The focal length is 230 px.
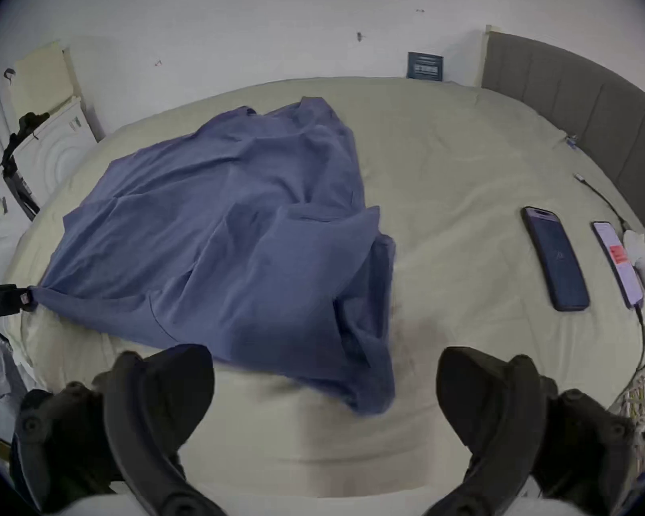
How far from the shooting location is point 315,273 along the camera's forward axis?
20.5 cm

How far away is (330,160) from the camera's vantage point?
0.856 feet

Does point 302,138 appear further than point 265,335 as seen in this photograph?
Yes

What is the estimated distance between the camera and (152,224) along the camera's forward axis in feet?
0.834

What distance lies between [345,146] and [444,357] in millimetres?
295

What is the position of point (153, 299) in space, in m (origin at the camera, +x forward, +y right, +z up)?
(0.191, -0.174, -0.046)

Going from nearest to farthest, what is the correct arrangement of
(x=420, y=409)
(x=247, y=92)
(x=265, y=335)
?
(x=420, y=409)
(x=265, y=335)
(x=247, y=92)

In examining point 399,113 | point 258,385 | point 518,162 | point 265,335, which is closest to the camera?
point 258,385

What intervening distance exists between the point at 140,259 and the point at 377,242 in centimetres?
27.5

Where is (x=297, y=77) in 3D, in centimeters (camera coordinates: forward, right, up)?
(79.6, -12.0, 79.9)

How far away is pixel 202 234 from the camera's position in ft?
0.764

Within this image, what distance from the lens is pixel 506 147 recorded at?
1.002 ft

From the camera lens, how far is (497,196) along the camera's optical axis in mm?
241

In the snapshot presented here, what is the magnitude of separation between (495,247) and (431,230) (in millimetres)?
78

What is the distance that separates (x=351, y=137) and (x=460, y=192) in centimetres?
18.9

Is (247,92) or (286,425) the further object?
(247,92)

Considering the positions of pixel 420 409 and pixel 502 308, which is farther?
pixel 502 308

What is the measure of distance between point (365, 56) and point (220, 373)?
3.750 ft

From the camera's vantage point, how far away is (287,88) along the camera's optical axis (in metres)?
0.643

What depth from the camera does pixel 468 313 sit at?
0.167 meters

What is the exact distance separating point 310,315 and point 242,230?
110 mm

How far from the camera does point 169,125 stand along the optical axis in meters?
0.558

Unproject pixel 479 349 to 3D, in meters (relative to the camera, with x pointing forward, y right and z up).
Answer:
(0.147, 0.126, -0.077)
